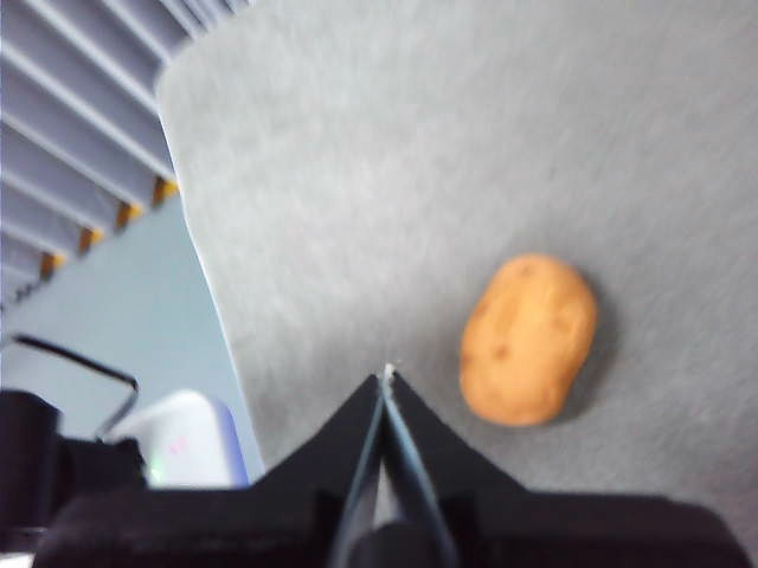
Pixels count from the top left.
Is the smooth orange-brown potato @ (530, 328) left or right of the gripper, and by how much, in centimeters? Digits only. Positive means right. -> 6.8
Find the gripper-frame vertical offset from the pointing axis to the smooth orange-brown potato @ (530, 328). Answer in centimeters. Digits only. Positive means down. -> 4.1
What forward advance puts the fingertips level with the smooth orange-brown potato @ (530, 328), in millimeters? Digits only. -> 115
